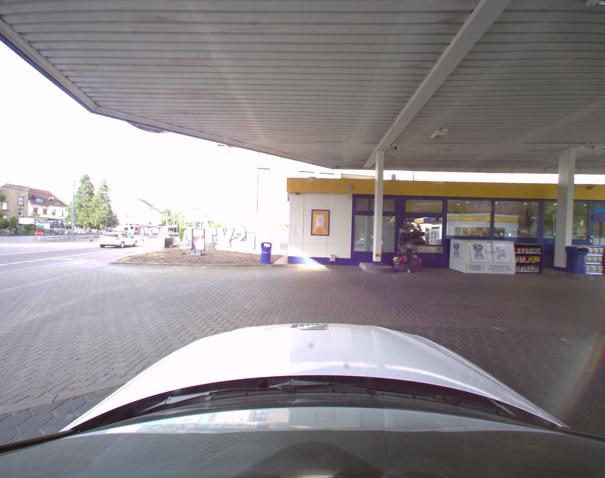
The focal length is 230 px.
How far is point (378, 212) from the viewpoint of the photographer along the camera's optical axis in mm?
8383

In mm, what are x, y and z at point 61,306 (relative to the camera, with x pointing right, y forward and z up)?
(-5341, 4937, -1489)

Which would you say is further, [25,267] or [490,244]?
[25,267]

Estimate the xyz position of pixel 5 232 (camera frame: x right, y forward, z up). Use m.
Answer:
(-44.42, 33.40, 0.73)

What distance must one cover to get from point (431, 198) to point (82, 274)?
46.3 ft

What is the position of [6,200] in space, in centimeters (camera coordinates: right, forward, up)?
(-7585, 5726, 922)

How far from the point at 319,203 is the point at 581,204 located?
11.5 metres

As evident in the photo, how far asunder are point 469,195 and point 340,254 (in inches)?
222

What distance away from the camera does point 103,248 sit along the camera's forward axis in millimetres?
21259

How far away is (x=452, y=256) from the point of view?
894 centimetres

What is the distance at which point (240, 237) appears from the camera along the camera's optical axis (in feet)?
55.2

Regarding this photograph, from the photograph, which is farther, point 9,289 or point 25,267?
point 25,267

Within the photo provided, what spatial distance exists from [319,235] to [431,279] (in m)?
4.28

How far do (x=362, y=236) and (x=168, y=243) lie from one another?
20300 millimetres

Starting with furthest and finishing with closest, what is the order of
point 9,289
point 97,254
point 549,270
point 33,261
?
1. point 97,254
2. point 33,261
3. point 549,270
4. point 9,289

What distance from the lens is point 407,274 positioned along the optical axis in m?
7.79

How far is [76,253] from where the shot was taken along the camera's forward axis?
54.1 ft

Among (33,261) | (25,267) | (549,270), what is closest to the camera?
(549,270)

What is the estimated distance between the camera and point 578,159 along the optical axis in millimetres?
9384

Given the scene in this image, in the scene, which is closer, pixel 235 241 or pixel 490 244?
pixel 490 244

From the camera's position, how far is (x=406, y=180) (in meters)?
9.12

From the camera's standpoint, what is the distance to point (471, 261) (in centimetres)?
824

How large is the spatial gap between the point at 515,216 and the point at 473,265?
921cm
